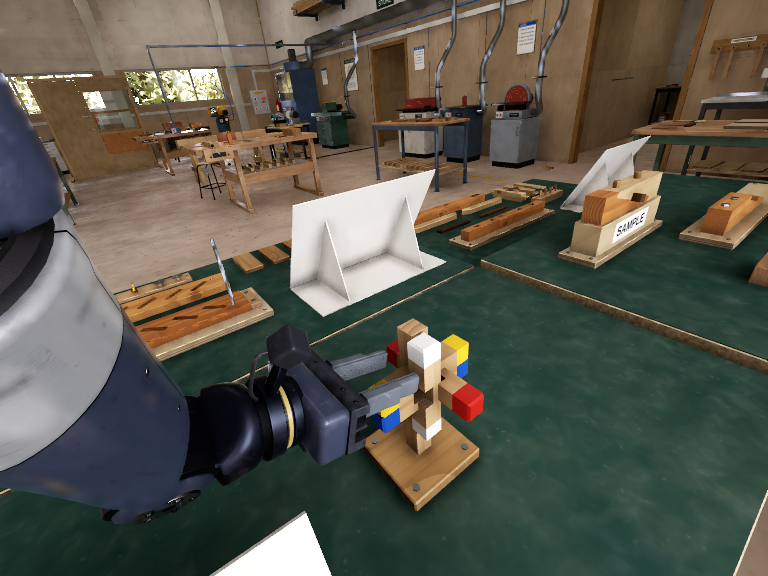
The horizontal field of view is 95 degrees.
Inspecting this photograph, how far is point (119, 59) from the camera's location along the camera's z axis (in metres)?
10.414

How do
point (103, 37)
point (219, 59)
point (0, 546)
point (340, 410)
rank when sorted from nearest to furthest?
point (340, 410) < point (0, 546) < point (103, 37) < point (219, 59)

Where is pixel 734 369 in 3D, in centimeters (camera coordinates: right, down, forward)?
(59.3, 13.8, 59.8)

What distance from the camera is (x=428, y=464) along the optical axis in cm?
47.5

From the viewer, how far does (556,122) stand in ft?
18.419

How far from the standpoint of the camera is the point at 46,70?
9629 millimetres

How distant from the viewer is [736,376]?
1.917 ft

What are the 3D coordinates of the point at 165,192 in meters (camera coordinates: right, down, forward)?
(-3.966, -1.733, 6.417)

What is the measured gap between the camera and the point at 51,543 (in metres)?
0.444

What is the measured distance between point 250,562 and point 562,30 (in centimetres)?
679.2

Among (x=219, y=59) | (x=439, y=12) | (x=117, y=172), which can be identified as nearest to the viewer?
(x=439, y=12)

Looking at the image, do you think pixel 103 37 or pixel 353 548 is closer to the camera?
pixel 353 548

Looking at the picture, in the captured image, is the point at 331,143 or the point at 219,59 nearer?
the point at 331,143

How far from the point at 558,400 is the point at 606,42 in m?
7.356

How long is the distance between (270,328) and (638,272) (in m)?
0.903

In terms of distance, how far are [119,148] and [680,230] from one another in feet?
37.692

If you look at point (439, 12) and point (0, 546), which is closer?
point (0, 546)

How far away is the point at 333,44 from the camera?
365.75 inches

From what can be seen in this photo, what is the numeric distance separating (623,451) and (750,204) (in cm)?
106.3

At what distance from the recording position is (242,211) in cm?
479.4

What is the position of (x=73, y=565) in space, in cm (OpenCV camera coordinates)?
(-36.9, 32.9, 42.0)

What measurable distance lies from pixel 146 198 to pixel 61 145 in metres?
4.563

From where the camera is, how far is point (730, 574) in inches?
14.19
